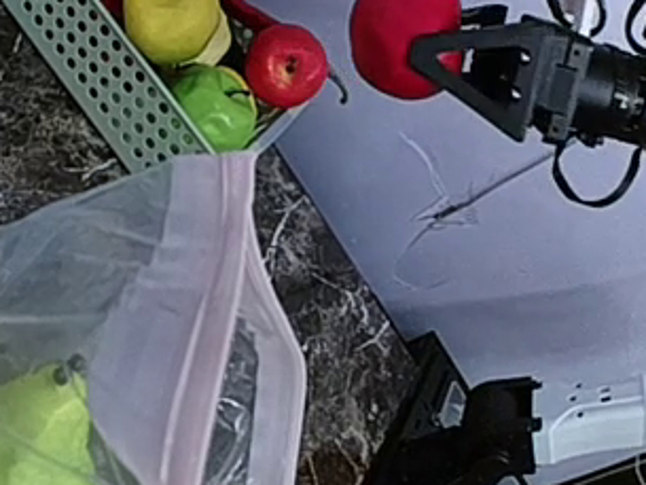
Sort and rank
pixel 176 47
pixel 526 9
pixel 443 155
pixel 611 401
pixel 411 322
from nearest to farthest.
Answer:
pixel 176 47
pixel 611 401
pixel 526 9
pixel 443 155
pixel 411 322

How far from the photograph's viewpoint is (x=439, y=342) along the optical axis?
877 millimetres

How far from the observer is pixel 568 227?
779 millimetres

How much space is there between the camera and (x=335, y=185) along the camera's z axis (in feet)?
2.81

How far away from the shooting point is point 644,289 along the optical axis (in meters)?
0.78

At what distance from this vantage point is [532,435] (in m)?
0.60

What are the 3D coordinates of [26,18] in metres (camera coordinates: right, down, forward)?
(-0.234, -0.178, 0.525)

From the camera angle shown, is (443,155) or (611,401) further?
(443,155)

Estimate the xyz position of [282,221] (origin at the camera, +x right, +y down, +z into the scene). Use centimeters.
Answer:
(-4.0, -2.1, 72.3)

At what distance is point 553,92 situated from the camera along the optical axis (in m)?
0.39

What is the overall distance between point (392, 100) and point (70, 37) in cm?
38.6

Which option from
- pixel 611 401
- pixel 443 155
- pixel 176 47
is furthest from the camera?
pixel 443 155

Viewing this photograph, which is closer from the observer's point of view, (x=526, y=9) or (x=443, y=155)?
(x=526, y=9)

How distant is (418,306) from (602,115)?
1.589 feet

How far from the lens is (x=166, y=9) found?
0.49m

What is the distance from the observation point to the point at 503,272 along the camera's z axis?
32.58 inches

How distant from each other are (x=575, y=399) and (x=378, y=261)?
0.33m

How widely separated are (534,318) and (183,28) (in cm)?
54.4

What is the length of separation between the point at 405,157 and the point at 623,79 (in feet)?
1.35

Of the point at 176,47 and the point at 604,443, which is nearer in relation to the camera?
the point at 176,47

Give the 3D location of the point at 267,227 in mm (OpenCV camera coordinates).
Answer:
(-53, -14, 700)

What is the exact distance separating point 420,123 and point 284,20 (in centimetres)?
19.2

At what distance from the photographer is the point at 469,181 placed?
31.55 inches
